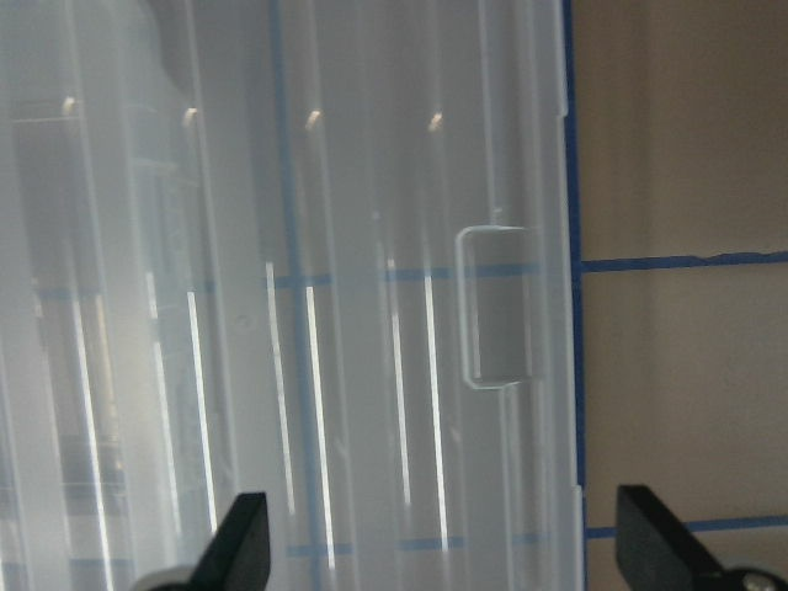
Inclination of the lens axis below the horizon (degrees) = 84 deg
